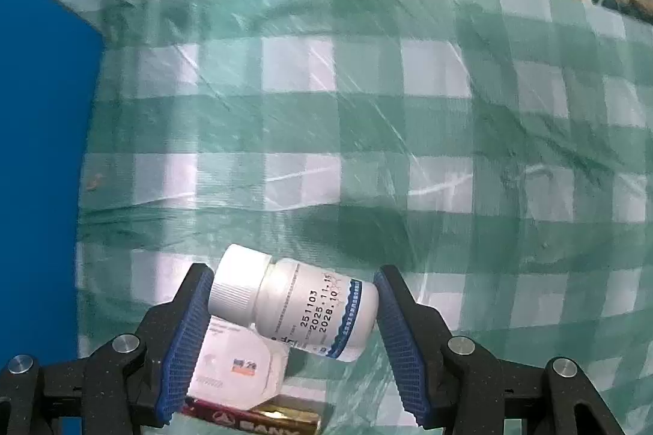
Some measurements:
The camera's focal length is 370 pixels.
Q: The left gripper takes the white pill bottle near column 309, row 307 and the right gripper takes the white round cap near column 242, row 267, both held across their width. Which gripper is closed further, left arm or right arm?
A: Right arm
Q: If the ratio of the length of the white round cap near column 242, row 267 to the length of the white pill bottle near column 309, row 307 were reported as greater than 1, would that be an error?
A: Yes
